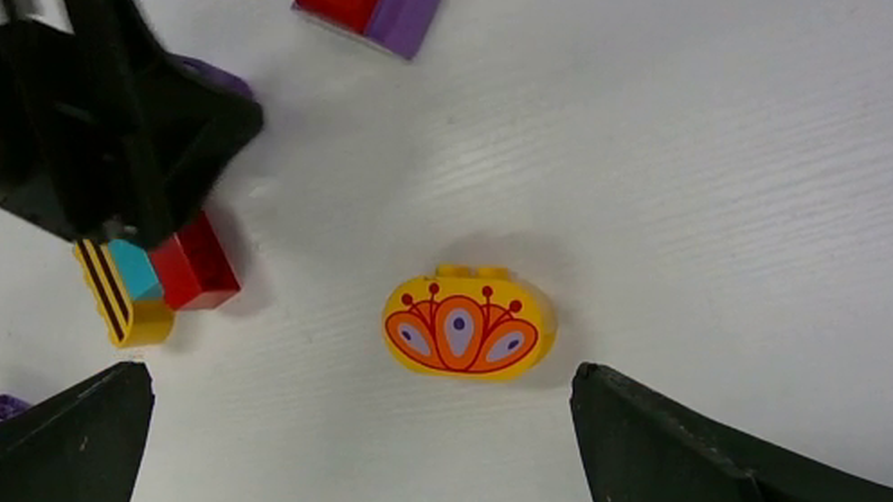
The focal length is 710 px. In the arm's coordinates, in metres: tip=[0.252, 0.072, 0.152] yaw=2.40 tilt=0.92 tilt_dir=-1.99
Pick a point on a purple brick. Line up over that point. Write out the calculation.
Purple brick: pixel (409, 2)
Going straight down, the gripper lands at: (495, 335)
Offset right in the picture ≈ -0.036 m
Offset up in the picture ≈ 0.134 m
Picture right, in the arm's axes = (cos(yaw), sin(yaw)) = (cos(2.40), sin(2.40)) = (-0.737, 0.675)
Picture up, in the arm's axes = (-sin(yaw), cos(yaw)) = (-0.675, -0.737)
Move = offset right × picture right + offset up × picture up = -0.036 × (-0.737, 0.675) + 0.134 × (-0.675, -0.737) = (-0.064, -0.123) m
Target = tip + move = (0.252, 0.072) + (-0.064, -0.123) = (0.188, -0.051) m
Distance to move = √((-0.064)² + (-0.123)²) = 0.139 m
Lined up already (within 0.02 m)? 0.139 ≥ 0.02, so no
